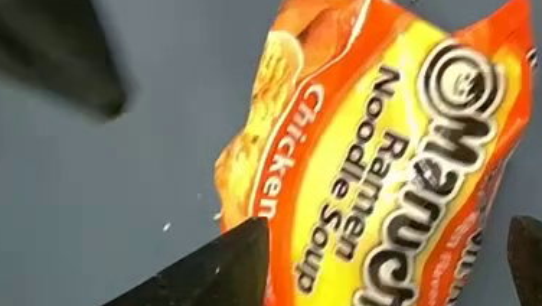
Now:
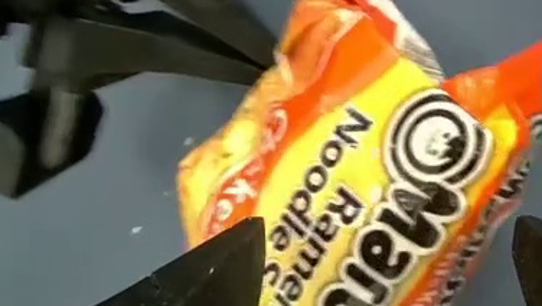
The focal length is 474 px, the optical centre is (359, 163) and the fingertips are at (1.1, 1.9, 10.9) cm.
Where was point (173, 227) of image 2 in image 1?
[203, 220]
